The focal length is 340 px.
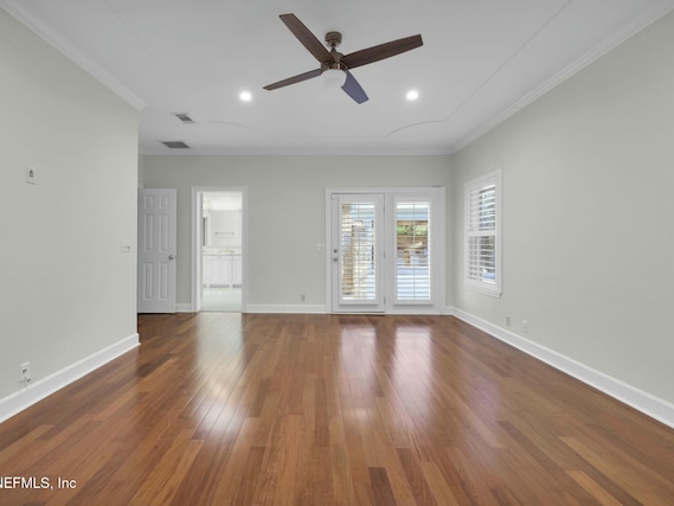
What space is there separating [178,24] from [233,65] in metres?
0.62

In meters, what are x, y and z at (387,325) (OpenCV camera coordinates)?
(0.72, 1.04, 4.90)

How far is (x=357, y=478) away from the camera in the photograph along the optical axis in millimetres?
1595

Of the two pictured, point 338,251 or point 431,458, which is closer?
point 431,458

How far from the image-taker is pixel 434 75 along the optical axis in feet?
10.7

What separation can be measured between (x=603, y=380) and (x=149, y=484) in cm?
317

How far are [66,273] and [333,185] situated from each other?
3.85 meters

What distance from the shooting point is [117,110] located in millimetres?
3345

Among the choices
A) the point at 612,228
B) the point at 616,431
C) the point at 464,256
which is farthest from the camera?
the point at 464,256

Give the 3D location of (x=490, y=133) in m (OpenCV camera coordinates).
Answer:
(2.01, -1.56, 4.51)

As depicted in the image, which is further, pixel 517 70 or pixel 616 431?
pixel 517 70

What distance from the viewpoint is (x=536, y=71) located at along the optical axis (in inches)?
126

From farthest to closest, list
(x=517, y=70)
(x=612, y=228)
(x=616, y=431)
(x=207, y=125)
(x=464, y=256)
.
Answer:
(x=464, y=256) → (x=207, y=125) → (x=517, y=70) → (x=612, y=228) → (x=616, y=431)

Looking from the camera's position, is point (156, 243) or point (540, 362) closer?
point (540, 362)

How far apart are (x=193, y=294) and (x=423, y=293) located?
3.82m

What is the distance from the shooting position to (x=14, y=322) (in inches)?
86.5

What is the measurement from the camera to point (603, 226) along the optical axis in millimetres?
2778

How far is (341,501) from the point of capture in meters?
1.44

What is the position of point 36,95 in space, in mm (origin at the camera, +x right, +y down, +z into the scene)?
(-2183, -1143, 2374)

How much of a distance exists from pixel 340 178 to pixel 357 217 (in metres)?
0.71

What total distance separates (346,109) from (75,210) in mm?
2940

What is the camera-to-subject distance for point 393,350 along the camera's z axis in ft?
12.1

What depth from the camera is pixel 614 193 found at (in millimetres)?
2686
